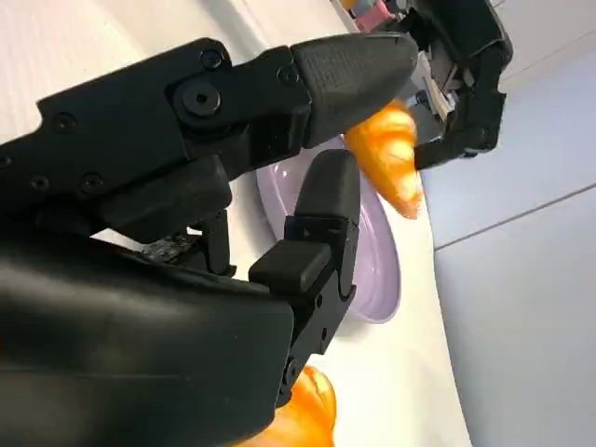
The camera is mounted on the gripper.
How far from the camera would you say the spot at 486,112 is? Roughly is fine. approx. 23 centimetres
